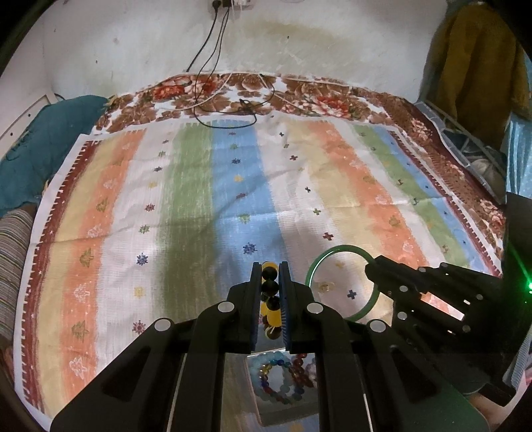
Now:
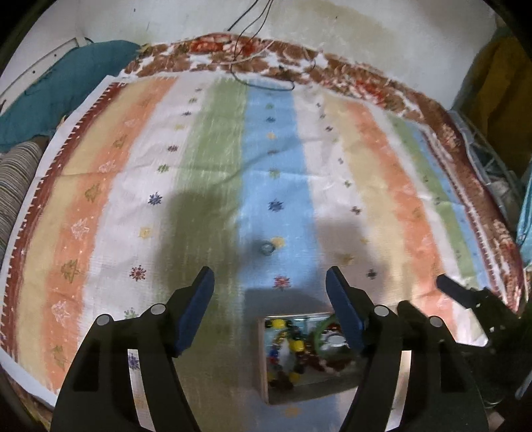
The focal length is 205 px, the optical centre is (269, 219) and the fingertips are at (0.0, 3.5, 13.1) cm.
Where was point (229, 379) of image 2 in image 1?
[232, 408]
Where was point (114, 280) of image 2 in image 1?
[120, 335]
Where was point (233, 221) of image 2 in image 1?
[213, 270]
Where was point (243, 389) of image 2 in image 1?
[246, 415]
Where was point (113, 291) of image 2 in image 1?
[121, 345]
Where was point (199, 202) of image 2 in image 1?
[180, 257]
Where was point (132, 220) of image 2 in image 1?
[126, 281]
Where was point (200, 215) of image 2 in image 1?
[183, 269]
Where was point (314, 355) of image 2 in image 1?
[302, 373]
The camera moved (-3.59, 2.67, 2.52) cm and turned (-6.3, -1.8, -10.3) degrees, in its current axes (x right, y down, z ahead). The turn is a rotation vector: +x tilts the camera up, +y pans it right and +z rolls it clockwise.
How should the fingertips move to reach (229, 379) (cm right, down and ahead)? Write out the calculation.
Same point in image 1: (232, 408)
Lens distortion: too large to triangulate
Depth: about 17.4 cm
Right of the camera: about -4.5 cm
Down from the camera: about 18.0 cm
From the fingertips = (right, down, depth) - fingertips = (-4.5, 18.0, 17.4) - (0.0, 3.5, 13.1) = (-4.5, 14.5, 4.3) cm
Between the fingers? no
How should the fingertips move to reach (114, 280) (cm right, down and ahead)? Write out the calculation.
Same point in image 1: (120, 335)
Lens distortion: too large to triangulate
Depth: about 19.9 cm
Right of the camera: about -19.9 cm
Down from the camera: about 7.8 cm
From the fingertips = (right, down, depth) - fingertips = (-19.9, 7.8, 19.9) - (0.0, 3.5, 13.1) = (-19.9, 4.3, 6.8) cm
Between the fingers? no
